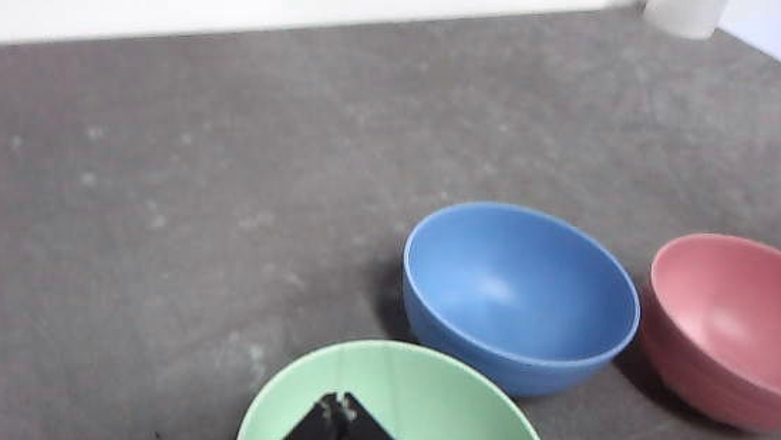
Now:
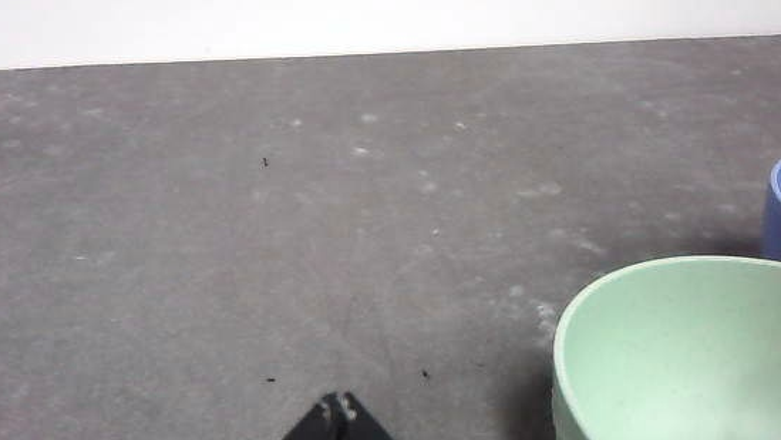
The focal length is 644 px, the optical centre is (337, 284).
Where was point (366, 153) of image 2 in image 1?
[94, 181]
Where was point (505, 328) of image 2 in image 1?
[224, 376]
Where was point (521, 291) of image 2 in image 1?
[238, 335]
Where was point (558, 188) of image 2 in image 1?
[272, 216]
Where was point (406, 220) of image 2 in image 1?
[137, 265]
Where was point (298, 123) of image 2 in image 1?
[18, 142]
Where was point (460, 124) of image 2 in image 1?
[186, 138]
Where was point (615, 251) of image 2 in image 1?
[313, 282]
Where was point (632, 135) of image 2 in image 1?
[335, 148]
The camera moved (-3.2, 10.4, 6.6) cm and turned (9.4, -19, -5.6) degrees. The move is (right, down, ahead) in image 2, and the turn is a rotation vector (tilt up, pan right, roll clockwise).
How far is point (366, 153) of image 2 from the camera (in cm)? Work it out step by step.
Match in image 1: (94, 181)
Lens distortion: small
Corrected for the turn = (94, 181) rotated by (-9.4, 19, 5.6) degrees = (325, 280)
Parallax in y = 280 - 153 = 127 px
Pixels from centre = 280 - 284 = -4 px
Depth = (focal length · move down - pixels from centre · move ahead) / parallax = (644 · 10.4 - (-4) · 6.6) / 127 = (6697.6 - (-26.4)) / 127 = 6724 / 127 = 52.9 cm
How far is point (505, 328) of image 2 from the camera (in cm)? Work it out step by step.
Match in image 1: (224, 376)
Lens distortion: small
Corrected for the turn = (224, 376) rotated by (-9.4, 19, 5.6) degrees = (425, 486)
Parallax in y = 486 - 328 = 158 px
Pixels from centre = 486 - 284 = 202 px
Depth = (focal length · move down - pixels from centre · move ahead) / parallax = (644 · 10.4 - 202 · 6.6) / 158 = (6697.6 - 1333.2) / 158 = 5364.4 / 158 = 34.0 cm
